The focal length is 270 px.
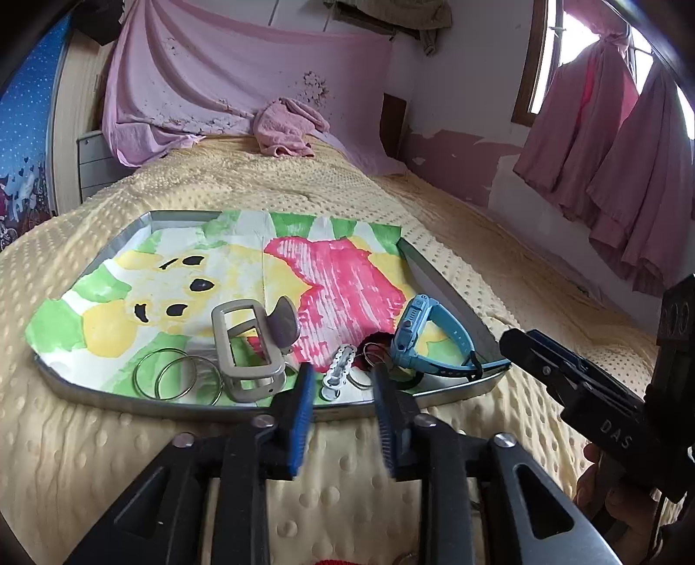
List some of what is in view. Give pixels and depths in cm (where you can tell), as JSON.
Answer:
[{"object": "metal tray", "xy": [232, 412], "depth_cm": 11.3}, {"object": "white hair clip", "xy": [338, 370], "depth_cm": 18.5}, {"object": "yellow dotted blanket", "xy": [304, 183]}, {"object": "blue watch", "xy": [424, 337]}, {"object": "pink towel", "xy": [287, 128], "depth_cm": 94.9}]

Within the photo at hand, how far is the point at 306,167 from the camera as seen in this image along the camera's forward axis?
2.527 feet

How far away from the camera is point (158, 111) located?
75.9 centimetres

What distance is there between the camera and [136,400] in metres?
0.096

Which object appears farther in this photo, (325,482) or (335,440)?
(335,440)

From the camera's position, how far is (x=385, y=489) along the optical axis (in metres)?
0.124

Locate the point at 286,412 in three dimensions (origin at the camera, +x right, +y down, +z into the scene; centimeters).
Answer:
(-2.0, 3.7, 8.5)

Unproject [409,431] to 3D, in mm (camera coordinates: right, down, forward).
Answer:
(20, 39, 73)

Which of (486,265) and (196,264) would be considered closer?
(196,264)

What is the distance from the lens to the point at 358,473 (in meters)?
0.129

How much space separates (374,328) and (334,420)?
0.103 meters

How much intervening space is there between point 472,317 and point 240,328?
0.210 metres

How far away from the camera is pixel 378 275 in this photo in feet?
1.043

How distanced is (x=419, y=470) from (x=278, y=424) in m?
0.045

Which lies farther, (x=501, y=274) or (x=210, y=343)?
(x=501, y=274)

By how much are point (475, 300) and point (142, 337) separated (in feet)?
1.236

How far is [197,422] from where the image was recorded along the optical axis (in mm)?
122

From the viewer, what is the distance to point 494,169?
3.268 ft
